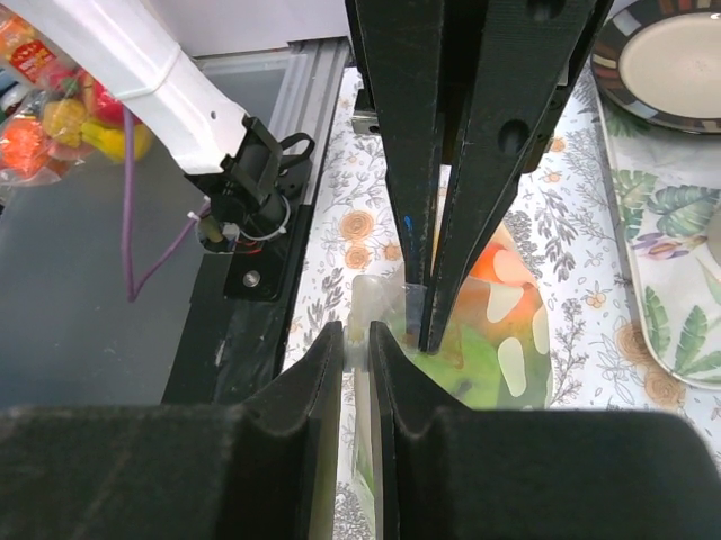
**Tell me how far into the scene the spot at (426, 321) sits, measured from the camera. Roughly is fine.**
15 centimetres

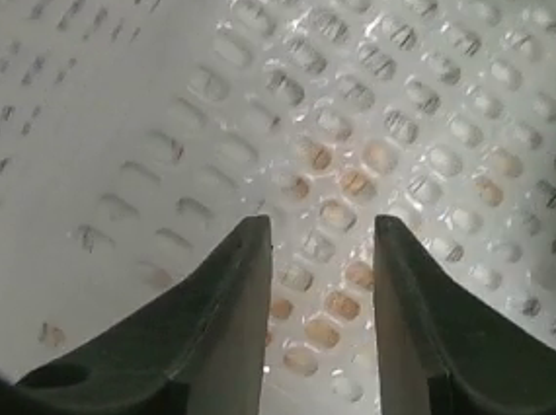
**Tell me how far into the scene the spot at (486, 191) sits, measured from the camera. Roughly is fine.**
21 centimetres

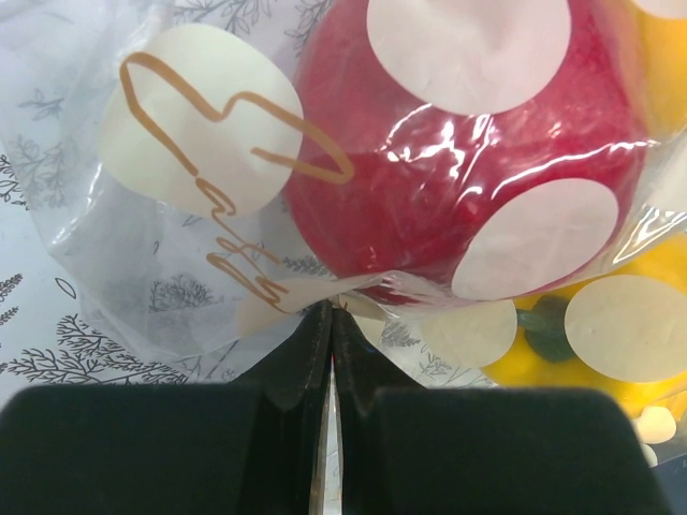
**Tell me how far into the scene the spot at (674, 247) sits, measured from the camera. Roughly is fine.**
10 centimetres

